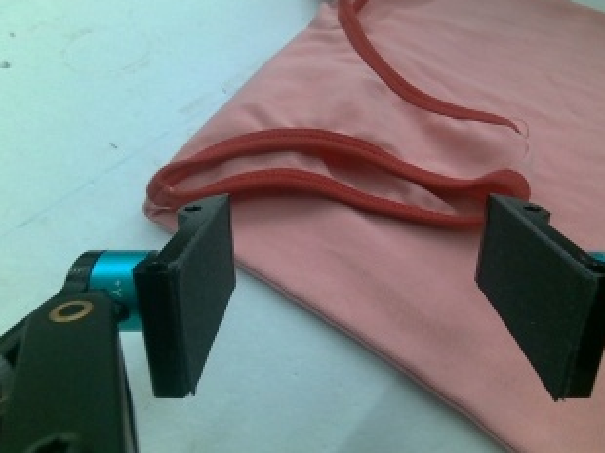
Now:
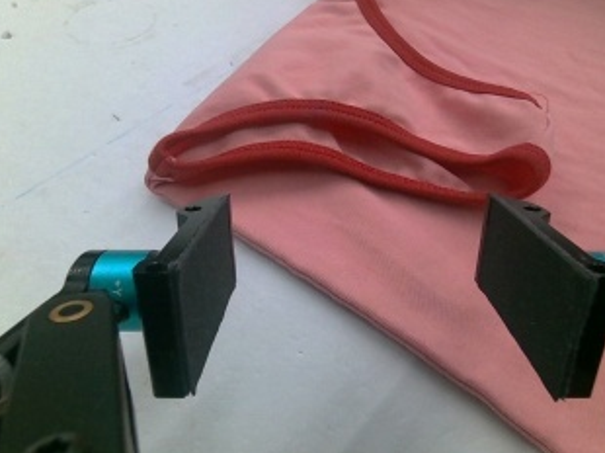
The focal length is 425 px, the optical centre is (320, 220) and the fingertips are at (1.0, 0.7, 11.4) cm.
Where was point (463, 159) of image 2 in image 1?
[448, 183]
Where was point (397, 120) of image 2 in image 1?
[384, 146]
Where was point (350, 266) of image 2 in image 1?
[341, 289]
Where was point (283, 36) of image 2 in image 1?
[274, 64]
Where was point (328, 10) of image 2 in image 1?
[317, 38]
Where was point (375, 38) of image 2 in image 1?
[362, 65]
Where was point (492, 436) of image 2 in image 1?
[479, 451]
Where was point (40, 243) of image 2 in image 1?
[41, 271]
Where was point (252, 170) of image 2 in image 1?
[247, 198]
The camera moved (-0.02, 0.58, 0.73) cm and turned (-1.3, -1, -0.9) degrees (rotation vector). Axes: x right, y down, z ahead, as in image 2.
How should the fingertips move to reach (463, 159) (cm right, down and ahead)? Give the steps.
Same point in image 1: (448, 183)
Lens distortion: small
With the camera's turn undone = (448, 183) rotated by (1.3, 1, 0.9) degrees = (457, 175)
Parallax in y = 175 - 159 = 16 px
Pixels from centre = 175 - 220 = -45 px
Depth = (focal length * move down - pixels from centre * move ahead) / parallax = (425 * 0.58 - (-45) * 0.73) / 16 = (246.5 - (-32.85)) / 16 = 279.35 / 16 = 17.5 cm
Right of the camera = (x - centre x) * depth / focal length = (463 - 320) * 17.5 / 425 = 5.9 cm
Down from the camera = (y - centre y) * depth / focal length = (159 - 220) * 17.5 / 425 = -2.5 cm
Offset = (right, down, depth) - fingertips = (5.9, -2.5, 17.5) - (1.0, 0.7, 11.4) = (4.9, -3.2, 6.1) cm
Between the fingers? no
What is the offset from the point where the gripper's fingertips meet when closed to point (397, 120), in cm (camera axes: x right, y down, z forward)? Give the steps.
Same point in image 1: (384, 146)
Lens distortion: small
With the camera's turn undone = (384, 146) rotated by (1.3, 1, 0.9) degrees = (393, 137)
Parallax in y = 137 - 120 = 17 px
Pixels from centre = 137 - 220 = -83 px
Depth = (focal length * move down - pixels from centre * move ahead) / parallax = (425 * 0.58 - (-83) * 0.73) / 17 = (246.5 - (-60.59)) / 17 = 307.09 / 17 = 18.1 cm
Right of the camera = (x - centre x) * depth / focal length = (397 - 320) * 18.1 / 425 = 3.3 cm
Down from the camera = (y - centre y) * depth / focal length = (120 - 220) * 18.1 / 425 = -4.3 cm
Offset = (right, down, depth) - fingertips = (3.3, -4.3, 18.1) - (1.0, 0.7, 11.4) = (2.3, -5.0, 6.7) cm
Between the fingers? no
